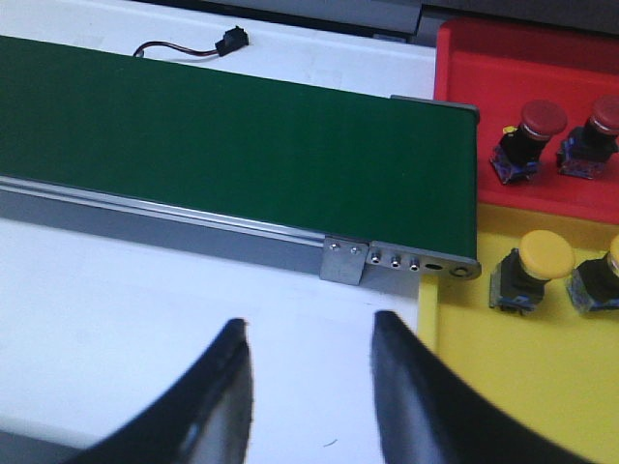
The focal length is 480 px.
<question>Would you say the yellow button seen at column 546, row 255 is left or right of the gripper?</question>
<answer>right</answer>
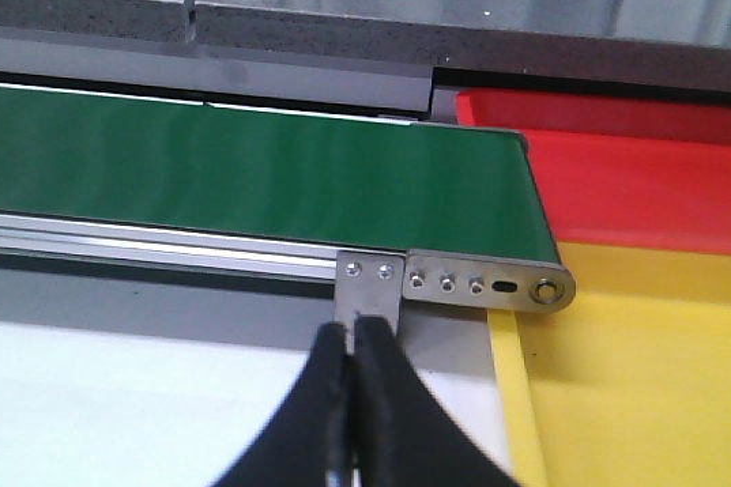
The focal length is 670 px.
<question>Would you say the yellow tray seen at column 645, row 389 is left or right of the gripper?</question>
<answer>right</answer>
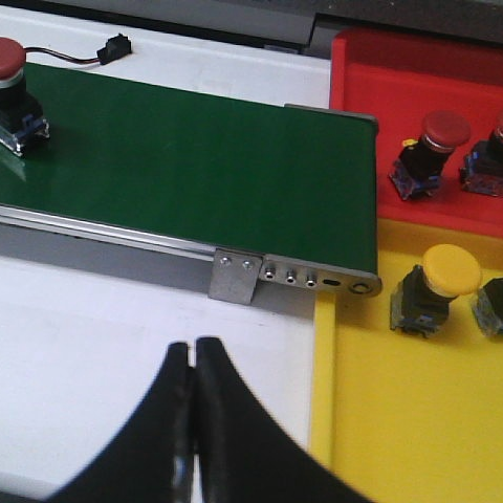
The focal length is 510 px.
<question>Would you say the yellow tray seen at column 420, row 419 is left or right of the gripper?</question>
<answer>right</answer>
